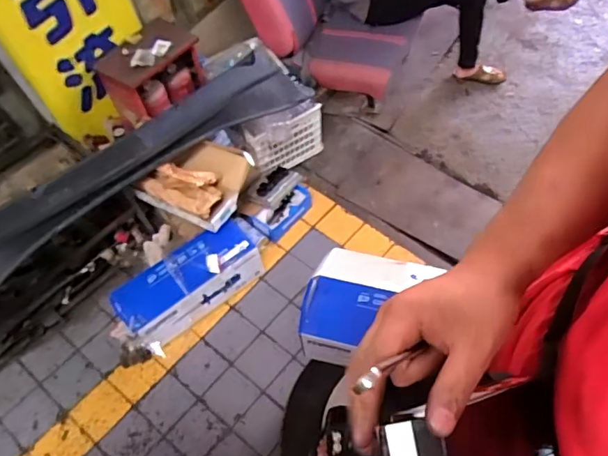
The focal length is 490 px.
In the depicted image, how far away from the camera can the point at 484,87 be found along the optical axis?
231.5 cm

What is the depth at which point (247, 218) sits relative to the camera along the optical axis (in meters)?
1.964

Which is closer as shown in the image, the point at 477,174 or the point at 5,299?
the point at 5,299

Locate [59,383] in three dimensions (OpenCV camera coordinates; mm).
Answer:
(-824, 528, 1704)

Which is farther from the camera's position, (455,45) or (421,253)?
(455,45)

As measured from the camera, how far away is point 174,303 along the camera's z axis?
166.7cm

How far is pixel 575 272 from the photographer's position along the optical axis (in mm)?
417

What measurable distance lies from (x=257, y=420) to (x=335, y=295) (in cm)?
55.5

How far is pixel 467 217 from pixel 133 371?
1.393 metres

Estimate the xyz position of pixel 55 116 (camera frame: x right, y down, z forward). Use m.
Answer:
(-0.880, -0.392, 1.851)

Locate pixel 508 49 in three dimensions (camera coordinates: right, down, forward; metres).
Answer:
(1.037, -0.903, 2.450)

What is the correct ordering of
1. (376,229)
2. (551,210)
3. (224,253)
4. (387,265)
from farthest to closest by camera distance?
(376,229) > (224,253) > (387,265) > (551,210)

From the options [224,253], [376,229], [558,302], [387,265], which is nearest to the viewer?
[558,302]

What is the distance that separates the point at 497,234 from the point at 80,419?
167.4cm

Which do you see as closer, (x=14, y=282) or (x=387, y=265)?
(x=387, y=265)

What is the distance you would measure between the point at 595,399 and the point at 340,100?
2123 mm

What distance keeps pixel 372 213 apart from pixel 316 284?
732mm

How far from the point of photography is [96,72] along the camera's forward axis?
5.954 feet

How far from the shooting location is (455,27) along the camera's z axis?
2.500 m

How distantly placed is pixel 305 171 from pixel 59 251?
1.002 m

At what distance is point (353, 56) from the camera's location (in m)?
2.171

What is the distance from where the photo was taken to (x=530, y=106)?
2262 mm

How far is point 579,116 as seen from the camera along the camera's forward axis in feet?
1.117
